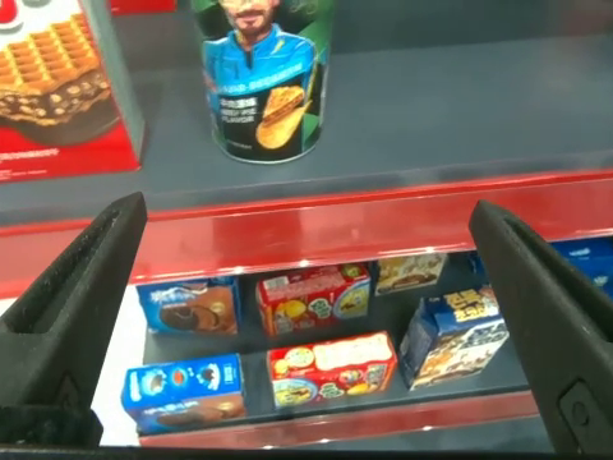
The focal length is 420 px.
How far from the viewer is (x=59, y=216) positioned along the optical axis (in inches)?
8.08

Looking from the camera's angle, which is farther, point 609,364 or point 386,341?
point 386,341

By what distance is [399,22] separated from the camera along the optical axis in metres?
0.344

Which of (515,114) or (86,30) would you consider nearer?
(86,30)

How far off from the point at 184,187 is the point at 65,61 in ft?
0.249

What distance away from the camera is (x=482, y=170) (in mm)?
231

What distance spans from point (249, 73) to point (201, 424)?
0.436 meters

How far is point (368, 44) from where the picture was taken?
0.319 metres

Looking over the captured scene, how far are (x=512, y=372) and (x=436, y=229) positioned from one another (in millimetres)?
402

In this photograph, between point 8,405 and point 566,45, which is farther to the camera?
point 566,45

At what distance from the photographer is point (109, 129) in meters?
0.201

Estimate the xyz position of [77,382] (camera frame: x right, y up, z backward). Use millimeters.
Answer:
(-47, -31, -82)

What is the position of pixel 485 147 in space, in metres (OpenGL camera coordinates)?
(0.099, 0.046, -0.240)

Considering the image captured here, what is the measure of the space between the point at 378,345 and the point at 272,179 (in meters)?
0.323

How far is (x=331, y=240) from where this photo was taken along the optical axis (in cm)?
22.2

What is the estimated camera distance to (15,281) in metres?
0.205

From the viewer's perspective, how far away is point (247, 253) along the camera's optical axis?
21.8 cm

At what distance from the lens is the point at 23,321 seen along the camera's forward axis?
78 millimetres

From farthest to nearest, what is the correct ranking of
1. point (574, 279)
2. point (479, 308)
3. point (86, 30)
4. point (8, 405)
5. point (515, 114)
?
point (479, 308) → point (515, 114) → point (86, 30) → point (574, 279) → point (8, 405)

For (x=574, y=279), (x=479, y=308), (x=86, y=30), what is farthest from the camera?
(x=479, y=308)

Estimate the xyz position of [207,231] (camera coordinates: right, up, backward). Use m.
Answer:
(-0.051, -0.001, -0.210)

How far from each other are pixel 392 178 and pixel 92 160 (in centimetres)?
15.7

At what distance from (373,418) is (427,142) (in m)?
0.396
